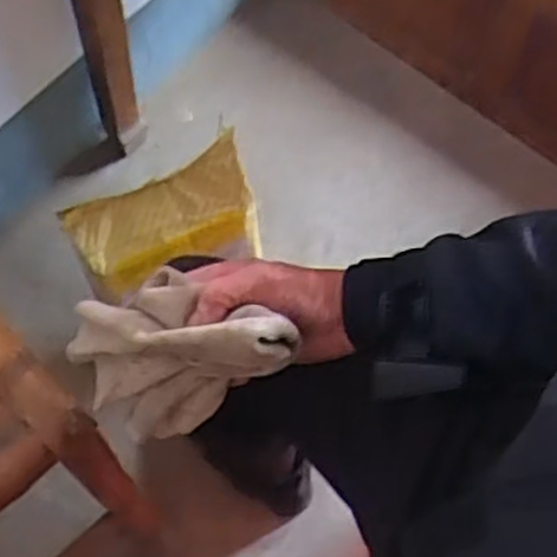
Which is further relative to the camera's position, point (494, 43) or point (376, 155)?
point (376, 155)

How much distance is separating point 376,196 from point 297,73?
29.5 centimetres

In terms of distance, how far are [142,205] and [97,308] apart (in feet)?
1.462

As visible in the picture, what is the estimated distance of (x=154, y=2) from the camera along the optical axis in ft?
4.174

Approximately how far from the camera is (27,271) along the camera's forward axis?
1326 millimetres

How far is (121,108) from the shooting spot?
1362 millimetres

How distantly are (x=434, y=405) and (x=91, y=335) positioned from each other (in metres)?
0.265

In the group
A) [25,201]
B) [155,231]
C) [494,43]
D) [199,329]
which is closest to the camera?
[199,329]

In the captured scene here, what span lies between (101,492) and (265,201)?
618mm

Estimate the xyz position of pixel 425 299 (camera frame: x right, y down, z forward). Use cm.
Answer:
(10.3, 1.6, 57.3)

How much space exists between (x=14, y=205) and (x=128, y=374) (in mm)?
763

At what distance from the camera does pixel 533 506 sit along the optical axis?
31.1cm

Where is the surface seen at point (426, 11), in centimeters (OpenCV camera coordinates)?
(12.1, -21.6, 69.8)

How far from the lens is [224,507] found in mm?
1194

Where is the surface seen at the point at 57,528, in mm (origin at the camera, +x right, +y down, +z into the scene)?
(-324, 365, 1171)

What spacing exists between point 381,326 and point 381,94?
0.904 m

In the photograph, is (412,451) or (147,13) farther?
(147,13)

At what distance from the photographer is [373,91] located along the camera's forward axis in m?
1.447

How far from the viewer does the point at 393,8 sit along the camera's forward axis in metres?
0.719

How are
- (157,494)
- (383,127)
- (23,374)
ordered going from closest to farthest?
(23,374) → (157,494) → (383,127)

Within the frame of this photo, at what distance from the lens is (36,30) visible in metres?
1.164

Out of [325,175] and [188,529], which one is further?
[325,175]

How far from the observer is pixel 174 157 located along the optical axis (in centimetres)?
146.0
